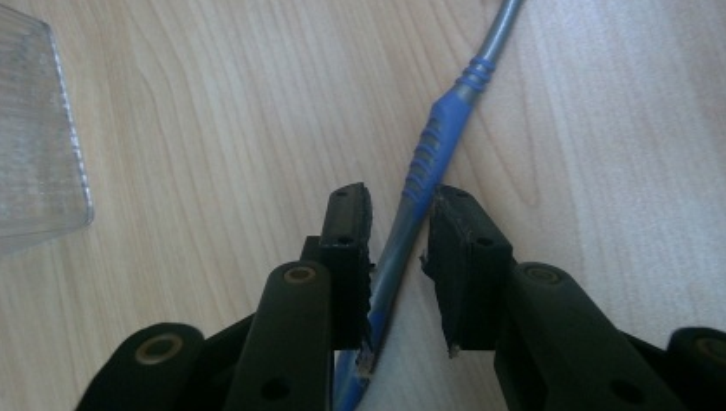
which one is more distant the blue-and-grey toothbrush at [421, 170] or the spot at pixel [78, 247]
spot at pixel [78, 247]

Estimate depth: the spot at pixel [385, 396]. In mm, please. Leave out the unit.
131

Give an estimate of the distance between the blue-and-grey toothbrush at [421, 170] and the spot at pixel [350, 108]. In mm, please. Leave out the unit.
39

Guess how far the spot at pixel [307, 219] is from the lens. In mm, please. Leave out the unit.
138

